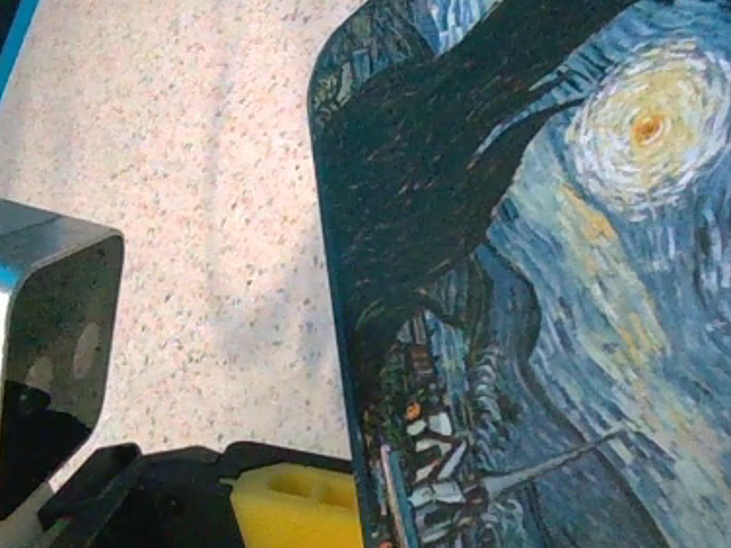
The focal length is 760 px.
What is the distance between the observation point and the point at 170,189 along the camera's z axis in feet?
1.152

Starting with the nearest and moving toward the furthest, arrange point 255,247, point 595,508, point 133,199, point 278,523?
point 595,508, point 278,523, point 255,247, point 133,199

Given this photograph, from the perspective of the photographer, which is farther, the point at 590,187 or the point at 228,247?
the point at 228,247

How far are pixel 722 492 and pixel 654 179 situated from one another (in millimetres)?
41

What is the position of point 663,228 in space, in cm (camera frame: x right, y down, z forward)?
(3.8, -0.6, 9.5)

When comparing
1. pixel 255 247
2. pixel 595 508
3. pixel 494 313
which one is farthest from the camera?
pixel 255 247

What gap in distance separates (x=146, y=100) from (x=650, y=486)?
359mm

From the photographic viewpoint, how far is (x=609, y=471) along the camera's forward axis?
3.49 inches

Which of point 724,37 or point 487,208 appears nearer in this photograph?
point 724,37

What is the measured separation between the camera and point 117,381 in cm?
33.4

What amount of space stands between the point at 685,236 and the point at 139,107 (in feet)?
1.157

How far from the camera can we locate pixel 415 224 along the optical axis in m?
0.127

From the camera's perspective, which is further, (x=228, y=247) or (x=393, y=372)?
(x=228, y=247)

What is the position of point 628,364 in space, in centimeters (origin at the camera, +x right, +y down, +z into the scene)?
(3.3, 1.1, 9.2)

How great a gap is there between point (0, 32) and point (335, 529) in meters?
0.595

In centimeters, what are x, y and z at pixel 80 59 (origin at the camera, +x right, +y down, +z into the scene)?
(-16.6, -12.5, 47.8)

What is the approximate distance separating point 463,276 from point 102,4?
432 millimetres

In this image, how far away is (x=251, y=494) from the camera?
0.162 meters

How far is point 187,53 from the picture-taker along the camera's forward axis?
0.380 meters

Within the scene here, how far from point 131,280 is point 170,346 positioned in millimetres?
55

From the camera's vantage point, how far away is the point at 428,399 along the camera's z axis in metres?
0.113

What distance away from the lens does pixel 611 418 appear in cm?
9.1

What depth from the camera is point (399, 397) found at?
0.117 metres
